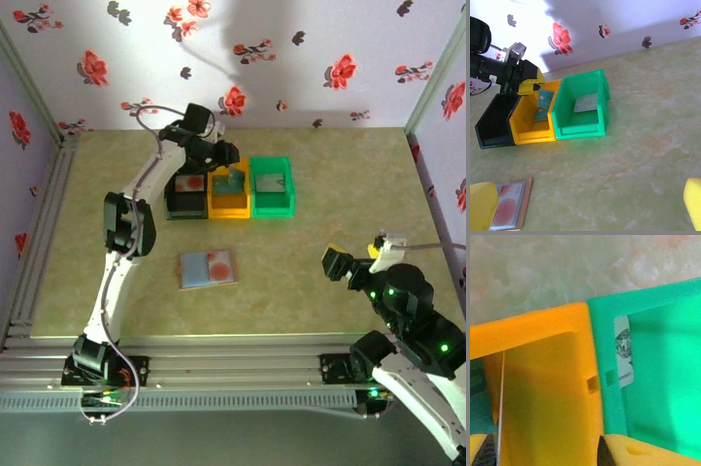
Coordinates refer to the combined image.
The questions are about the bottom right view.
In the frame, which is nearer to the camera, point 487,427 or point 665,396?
point 487,427

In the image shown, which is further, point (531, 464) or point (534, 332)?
point (531, 464)

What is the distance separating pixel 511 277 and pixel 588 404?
9.9 centimetres

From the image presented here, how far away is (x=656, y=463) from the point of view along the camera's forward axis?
0.249 feet

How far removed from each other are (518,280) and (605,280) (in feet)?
0.271

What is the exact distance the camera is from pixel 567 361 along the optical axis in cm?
13.2

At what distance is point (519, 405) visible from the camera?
0.164 metres

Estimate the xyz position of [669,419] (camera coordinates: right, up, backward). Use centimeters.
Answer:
(6.4, -5.3, -25.3)

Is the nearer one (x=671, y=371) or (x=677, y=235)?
(x=671, y=371)

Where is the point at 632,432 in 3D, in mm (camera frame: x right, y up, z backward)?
(39, -70, -278)

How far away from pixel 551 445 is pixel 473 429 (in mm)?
46

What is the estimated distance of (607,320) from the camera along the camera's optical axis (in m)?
0.136

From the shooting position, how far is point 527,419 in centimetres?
16.2

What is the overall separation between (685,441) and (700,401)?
3.6cm

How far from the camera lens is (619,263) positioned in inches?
10.25

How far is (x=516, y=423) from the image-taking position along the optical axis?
17.0 centimetres

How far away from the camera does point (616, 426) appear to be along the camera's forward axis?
0.481 feet
